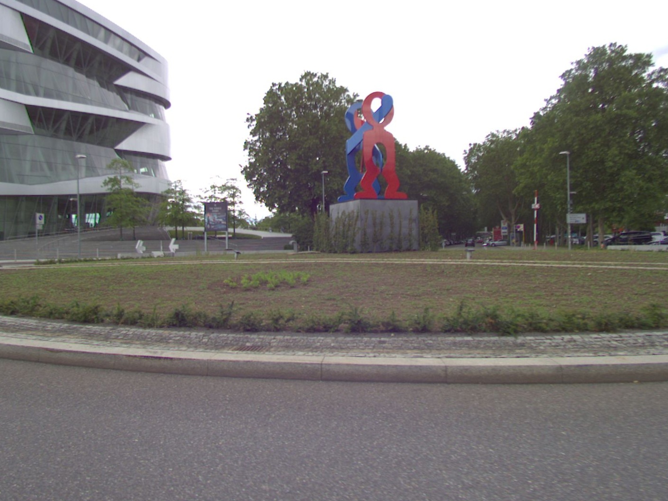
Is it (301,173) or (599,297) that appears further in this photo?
(301,173)

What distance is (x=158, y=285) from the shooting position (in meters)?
11.1

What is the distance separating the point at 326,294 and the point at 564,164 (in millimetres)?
50555

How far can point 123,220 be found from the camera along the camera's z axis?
70.6 metres

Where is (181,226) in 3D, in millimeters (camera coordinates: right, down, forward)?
(-24730, -3700, 74737)

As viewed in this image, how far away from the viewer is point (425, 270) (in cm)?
1249

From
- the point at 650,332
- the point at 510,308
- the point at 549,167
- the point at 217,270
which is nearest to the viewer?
the point at 650,332

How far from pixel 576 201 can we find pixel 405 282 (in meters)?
48.1

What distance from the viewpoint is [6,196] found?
73.9m

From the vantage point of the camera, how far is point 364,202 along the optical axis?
21.1 m

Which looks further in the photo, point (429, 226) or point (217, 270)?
point (429, 226)

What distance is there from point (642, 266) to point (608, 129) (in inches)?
1647

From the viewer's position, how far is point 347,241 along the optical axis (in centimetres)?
2096

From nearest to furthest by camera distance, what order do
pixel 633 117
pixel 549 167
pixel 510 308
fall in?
pixel 510 308
pixel 633 117
pixel 549 167

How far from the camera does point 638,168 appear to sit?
49105mm

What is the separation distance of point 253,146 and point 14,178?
44379 millimetres

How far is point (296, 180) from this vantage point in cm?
5902

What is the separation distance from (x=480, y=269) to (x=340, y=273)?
11.8 feet

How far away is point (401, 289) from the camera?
9.52 m

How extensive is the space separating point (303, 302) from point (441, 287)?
2.93 m

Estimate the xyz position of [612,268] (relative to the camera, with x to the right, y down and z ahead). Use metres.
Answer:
(6.97, 0.43, 12.60)

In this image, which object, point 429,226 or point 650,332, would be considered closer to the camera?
point 650,332

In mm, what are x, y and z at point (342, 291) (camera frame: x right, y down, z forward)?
(155, 795, 9581)
